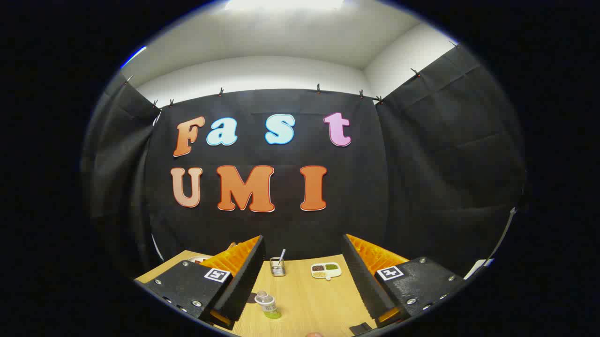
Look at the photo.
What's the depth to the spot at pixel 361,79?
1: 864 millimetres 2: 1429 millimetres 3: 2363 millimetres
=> 2
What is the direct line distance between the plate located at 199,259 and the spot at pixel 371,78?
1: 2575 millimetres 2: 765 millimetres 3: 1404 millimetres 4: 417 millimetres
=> 1
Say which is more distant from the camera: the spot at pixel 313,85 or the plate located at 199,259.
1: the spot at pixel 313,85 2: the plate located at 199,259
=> 1
